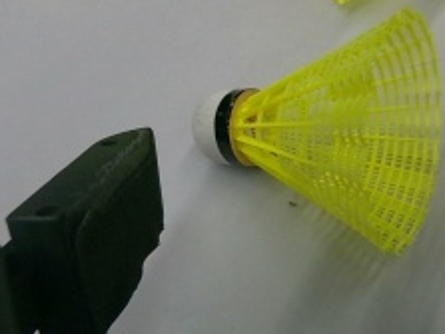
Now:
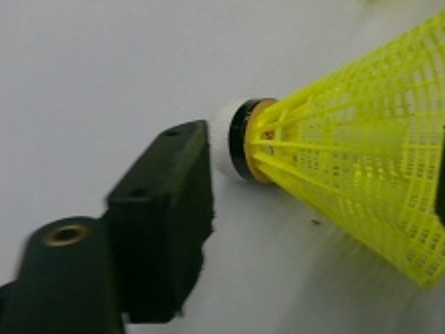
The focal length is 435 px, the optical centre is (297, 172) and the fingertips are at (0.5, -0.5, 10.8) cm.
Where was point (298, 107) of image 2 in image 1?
[278, 94]
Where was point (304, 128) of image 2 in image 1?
[282, 114]
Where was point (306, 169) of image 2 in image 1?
[285, 153]
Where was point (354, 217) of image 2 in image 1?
[329, 199]
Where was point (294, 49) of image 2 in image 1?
[279, 50]
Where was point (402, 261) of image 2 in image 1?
[369, 235]
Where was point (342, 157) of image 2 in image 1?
[317, 143]
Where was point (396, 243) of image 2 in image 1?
[366, 222]
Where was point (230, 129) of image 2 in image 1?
[216, 114]
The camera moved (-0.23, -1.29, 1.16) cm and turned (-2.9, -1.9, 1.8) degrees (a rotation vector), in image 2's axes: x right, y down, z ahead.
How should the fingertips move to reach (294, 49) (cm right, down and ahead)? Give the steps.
In image 1: (279, 50)
Lens distortion: small
With the camera's turn undone = (279, 50) rotated by (2.9, 1.9, -1.8) degrees = (289, 26)
Disparity in y = 26 - 49 = -23 px
Pixels from centre = 26 - 172 = -146 px
Depth = (focal length · move down - pixels from centre · move ahead) / disparity = (435 · (-1.29) - (-146) · 1.16) / (-23) = (-561.15 - (-169.36)) / (-23) = -391.79 / (-23) = 17.0 cm
Right of the camera = (x - centre x) · depth / focal length = (294 - 297) · 17.0 / 435 = -0.1 cm
Down from the camera = (y - centre y) · depth / focal length = (49 - 172) · 17.0 / 435 = -4.8 cm
From the fingertips = (right, down, depth) - fingertips = (-0.1, -4.8, 17.0) - (0.5, -0.5, 10.8) = (-0.6, -4.3, 6.2) cm
Between the fingers? no
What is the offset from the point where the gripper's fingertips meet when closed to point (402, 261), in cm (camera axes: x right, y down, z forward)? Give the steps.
In image 1: (369, 235)
Lens distortion: small
With the camera's turn undone = (369, 235) rotated by (2.9, 1.9, -1.8) degrees = (385, 210)
Disparity in y = 210 - 261 = -51 px
Pixels from centre = 210 - 172 = 38 px
Depth = (focal length · move down - pixels from centre · move ahead) / disparity = (435 · (-1.29) - 38 · 1.16) / (-51) = (-561.15 - 44.08) / (-51) = -605.23 / (-51) = 11.9 cm
Right of the camera = (x - centre x) · depth / focal length = (402 - 297) · 11.9 / 435 = 2.9 cm
Down from the camera = (y - centre y) · depth / focal length = (261 - 172) · 11.9 / 435 = 2.4 cm
From the fingertips = (right, down, depth) - fingertips = (2.9, 2.4, 11.9) - (0.5, -0.5, 10.8) = (2.4, 2.9, 1.1) cm
Between the fingers? no
